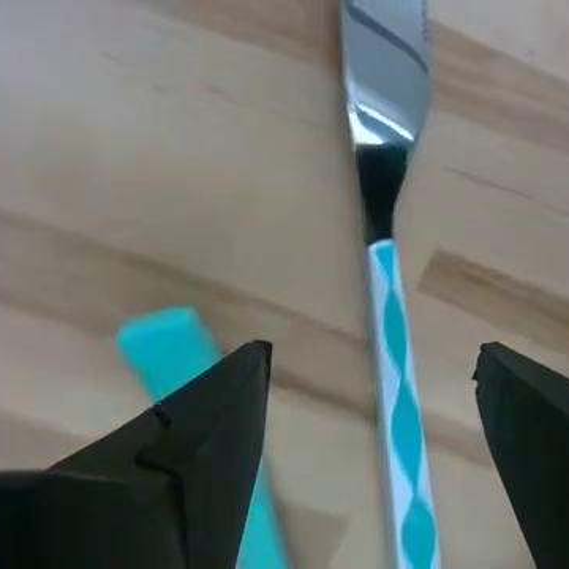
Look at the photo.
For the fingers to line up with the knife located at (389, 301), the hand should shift 0.2 centimetres right.
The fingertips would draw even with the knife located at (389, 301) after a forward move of 1.9 centimetres.
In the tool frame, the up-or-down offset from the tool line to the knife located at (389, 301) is 0.8 centimetres up.
